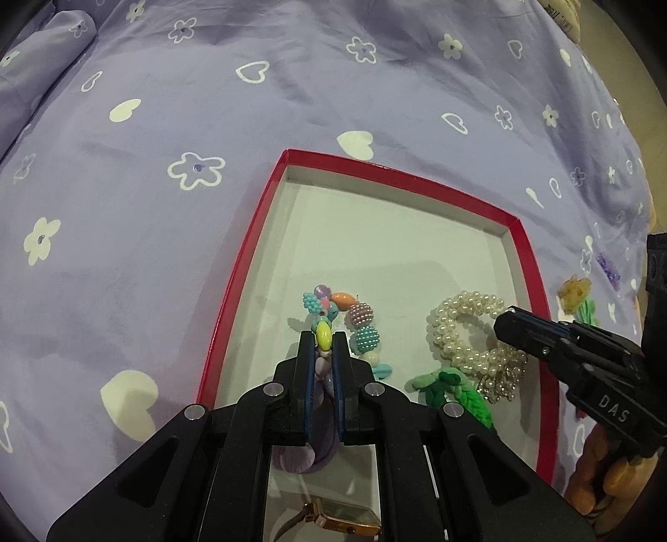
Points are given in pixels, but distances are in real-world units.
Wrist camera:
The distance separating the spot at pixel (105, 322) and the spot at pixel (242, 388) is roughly 0.086 meters.
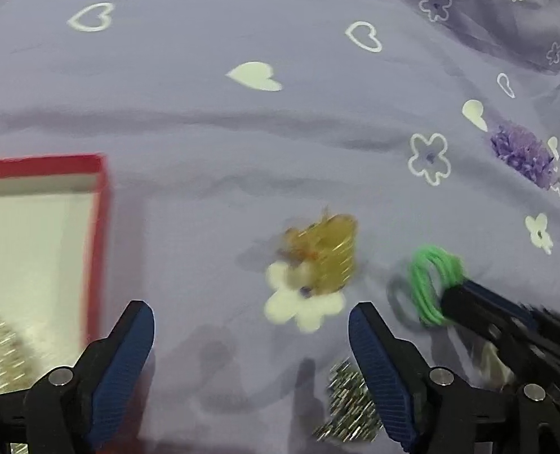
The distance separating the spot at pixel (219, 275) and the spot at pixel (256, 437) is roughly 0.083 meters.
